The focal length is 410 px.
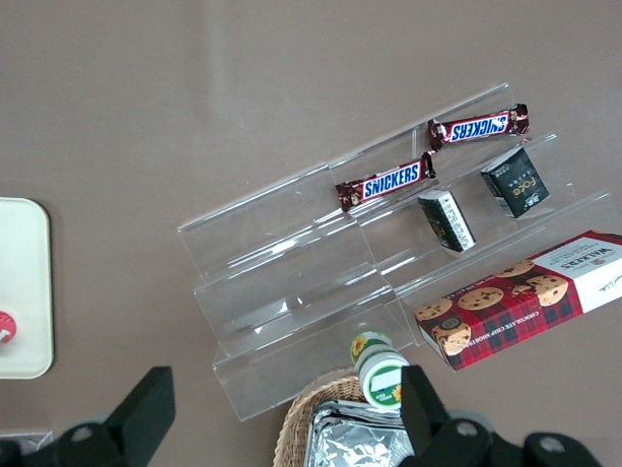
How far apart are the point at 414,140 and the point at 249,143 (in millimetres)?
232

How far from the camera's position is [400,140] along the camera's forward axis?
1.859 ft

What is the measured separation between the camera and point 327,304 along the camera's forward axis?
561mm

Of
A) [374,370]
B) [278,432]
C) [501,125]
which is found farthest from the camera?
[278,432]

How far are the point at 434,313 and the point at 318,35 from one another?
0.396 m

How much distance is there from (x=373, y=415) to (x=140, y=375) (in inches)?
13.71

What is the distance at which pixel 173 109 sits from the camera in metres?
0.550

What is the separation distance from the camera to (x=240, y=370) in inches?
20.31

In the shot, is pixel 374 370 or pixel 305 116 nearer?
pixel 374 370

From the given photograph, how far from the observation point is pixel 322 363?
52.7 cm

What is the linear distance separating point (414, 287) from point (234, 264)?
0.259m

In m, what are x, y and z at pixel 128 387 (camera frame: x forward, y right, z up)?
(0.612, -0.273, -0.231)

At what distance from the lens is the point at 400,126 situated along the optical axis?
56.5 centimetres

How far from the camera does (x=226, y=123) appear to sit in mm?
555

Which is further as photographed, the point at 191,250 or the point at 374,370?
the point at 191,250

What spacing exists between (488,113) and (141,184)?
1.613ft

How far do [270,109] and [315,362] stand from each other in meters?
0.348

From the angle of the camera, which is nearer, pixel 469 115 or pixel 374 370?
pixel 374 370

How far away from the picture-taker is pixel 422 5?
0.548m

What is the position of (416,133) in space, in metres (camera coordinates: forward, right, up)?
(0.565, 0.149, 0.141)

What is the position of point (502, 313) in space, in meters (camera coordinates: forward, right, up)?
(0.393, 0.187, -0.078)

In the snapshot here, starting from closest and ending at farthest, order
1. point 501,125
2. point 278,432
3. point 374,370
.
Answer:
point 374,370, point 501,125, point 278,432

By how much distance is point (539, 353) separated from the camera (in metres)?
0.614
